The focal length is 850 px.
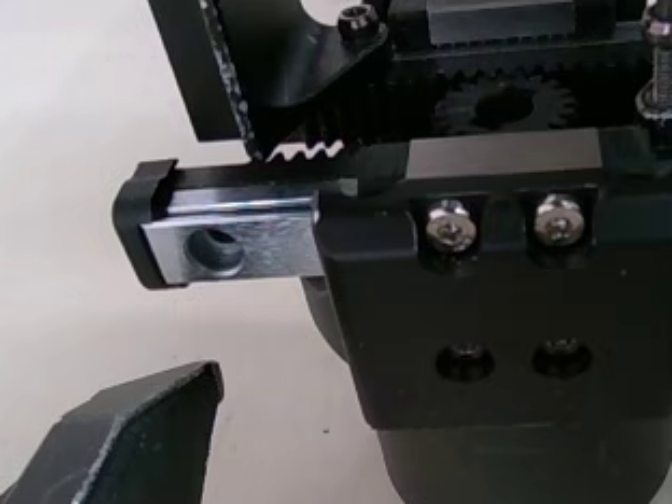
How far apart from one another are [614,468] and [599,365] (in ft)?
0.093

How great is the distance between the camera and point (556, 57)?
101 millimetres

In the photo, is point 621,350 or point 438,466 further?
point 438,466

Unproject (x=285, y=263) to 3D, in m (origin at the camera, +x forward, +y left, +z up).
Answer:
(0.090, 0.005, -0.001)

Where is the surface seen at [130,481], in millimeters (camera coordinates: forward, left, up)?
(76, 18, -20)

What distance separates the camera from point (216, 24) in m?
0.080

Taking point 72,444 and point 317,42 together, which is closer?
point 72,444

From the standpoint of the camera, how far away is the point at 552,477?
0.337 ft

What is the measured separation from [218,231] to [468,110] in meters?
0.031

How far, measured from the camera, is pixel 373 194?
0.264ft

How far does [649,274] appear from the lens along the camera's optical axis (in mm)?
74

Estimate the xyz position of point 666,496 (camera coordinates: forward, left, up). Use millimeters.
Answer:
(118, -49, -36)

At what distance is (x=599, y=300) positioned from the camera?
0.077 meters

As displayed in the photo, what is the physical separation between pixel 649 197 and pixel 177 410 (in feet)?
0.172

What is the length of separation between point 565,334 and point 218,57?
0.042m

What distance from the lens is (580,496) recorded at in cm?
10.6

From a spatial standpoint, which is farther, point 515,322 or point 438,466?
point 438,466

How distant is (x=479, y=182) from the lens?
3.05 inches

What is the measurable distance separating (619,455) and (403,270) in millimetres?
44

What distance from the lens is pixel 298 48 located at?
3.92 inches

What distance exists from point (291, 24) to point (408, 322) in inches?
1.50
